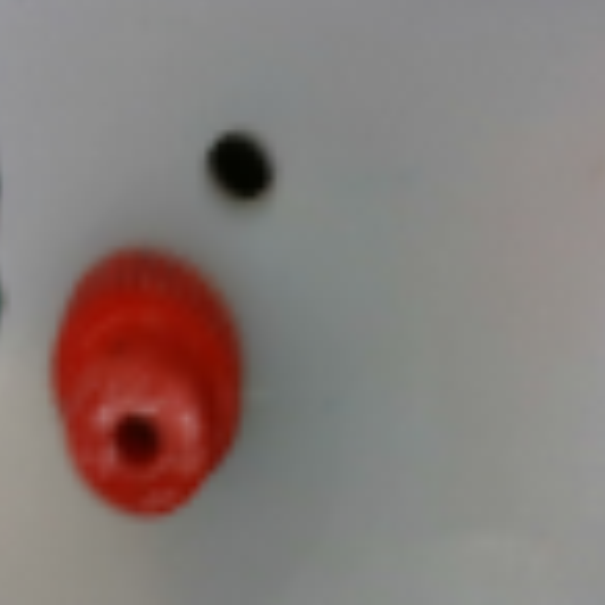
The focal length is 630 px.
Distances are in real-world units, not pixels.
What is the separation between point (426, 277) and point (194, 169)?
0.13m

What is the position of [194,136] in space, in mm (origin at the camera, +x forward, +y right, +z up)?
(298, -53, 81)

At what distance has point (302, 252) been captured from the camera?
31.2 centimetres

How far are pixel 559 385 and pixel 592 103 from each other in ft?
0.50

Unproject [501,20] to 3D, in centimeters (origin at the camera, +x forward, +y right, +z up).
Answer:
(27.6, 9.5, 13.4)

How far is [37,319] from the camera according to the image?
12.57 inches

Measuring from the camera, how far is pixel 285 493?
356 mm

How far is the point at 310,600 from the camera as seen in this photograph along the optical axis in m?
0.38

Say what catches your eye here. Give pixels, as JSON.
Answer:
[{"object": "red gear", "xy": [153, 368]}]

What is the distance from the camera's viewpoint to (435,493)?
354 mm

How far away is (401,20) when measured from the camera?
277 mm

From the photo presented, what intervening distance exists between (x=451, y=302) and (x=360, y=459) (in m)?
0.10

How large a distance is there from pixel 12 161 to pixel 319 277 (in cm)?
16.8

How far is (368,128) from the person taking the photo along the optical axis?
29.4cm

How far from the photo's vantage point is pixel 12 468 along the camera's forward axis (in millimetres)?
347
